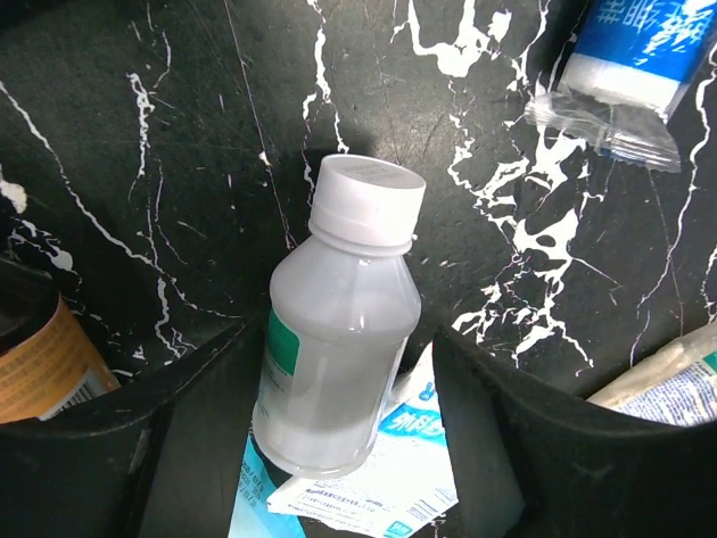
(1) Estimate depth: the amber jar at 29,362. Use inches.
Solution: 4.2 in.
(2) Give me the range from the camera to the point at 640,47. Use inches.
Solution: 4.6 in.
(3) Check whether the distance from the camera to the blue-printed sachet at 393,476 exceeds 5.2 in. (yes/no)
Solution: Yes.
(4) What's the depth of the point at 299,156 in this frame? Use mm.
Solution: 135 mm.
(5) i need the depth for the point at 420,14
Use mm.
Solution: 124 mm.
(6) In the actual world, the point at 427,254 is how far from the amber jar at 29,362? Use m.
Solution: 0.124 m.
